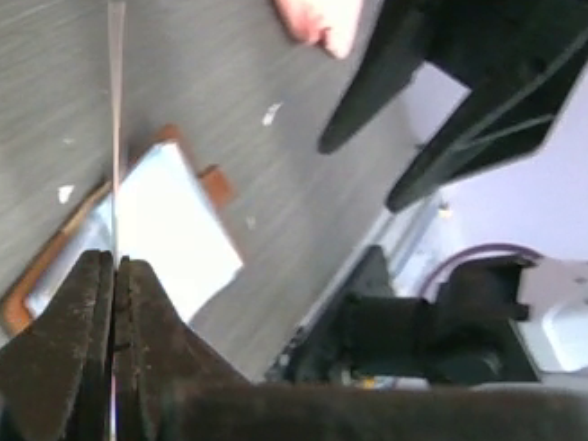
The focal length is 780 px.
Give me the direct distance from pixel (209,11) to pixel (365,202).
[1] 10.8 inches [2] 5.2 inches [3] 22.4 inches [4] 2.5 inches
1
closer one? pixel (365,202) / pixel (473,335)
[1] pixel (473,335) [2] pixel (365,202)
1
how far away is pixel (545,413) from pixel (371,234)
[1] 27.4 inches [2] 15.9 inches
1
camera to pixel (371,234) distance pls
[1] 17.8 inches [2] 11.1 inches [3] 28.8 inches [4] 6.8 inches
3
